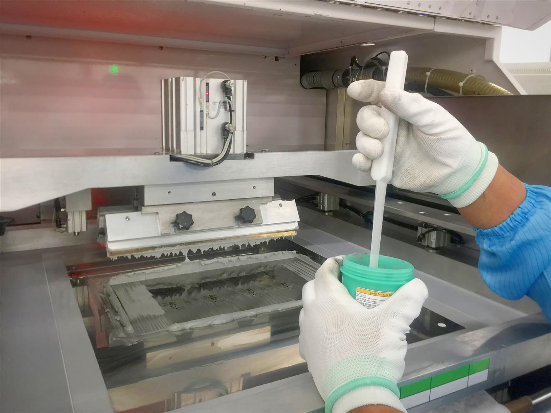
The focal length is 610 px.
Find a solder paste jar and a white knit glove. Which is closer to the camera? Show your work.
Solder paste jar: pixel (374, 278), depth ~ 55.3 cm
White knit glove: pixel (423, 145), depth ~ 63.5 cm
Depths: 55.3 < 63.5
Closer to the camera: solder paste jar
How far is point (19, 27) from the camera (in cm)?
81.0
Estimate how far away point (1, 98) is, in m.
0.833
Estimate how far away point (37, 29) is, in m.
0.819
